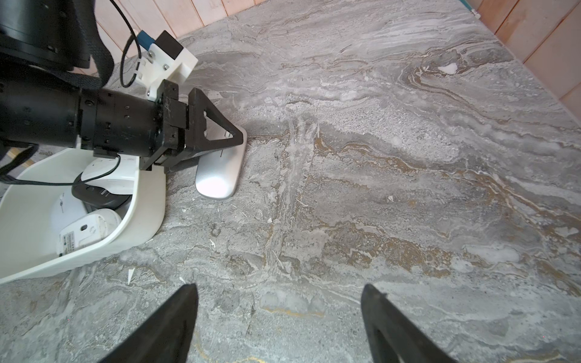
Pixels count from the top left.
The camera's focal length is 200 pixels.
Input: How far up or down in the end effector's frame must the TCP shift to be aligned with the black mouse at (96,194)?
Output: Down by 0.070 meters.
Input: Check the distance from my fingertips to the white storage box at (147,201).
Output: 0.250 meters.
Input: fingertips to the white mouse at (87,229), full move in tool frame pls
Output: Left by 0.268 meters; down by 0.097 meters; forward by 0.158 meters.
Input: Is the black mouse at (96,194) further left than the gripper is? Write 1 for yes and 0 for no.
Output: 1
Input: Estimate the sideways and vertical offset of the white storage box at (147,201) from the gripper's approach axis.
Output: Left by 0.177 meters; down by 0.058 meters.
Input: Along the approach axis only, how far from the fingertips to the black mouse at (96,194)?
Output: 0.201 meters.
